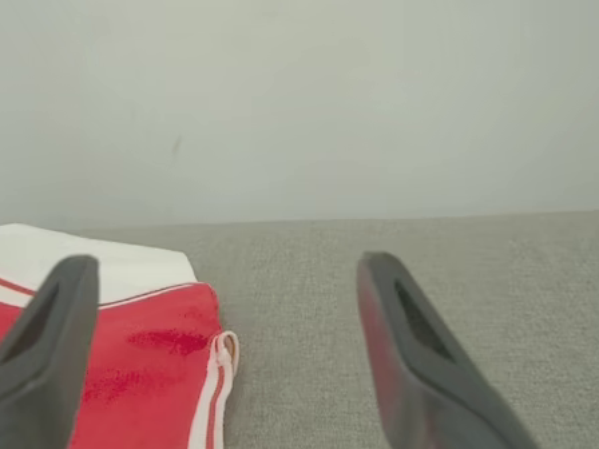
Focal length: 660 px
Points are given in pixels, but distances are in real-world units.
Q1. Report the point-to-point distance between point x=486, y=157 and point x=514, y=304. Roughly is fine.
A1. Somewhere around 24 cm.

Q2. Compared with point x=514, y=304, is point x=452, y=22 farther from the camera? Yes or no?
A2. yes

Q3. Point x=159, y=115 — depth? Roughly is fine.
A3. The depth is 52 cm.

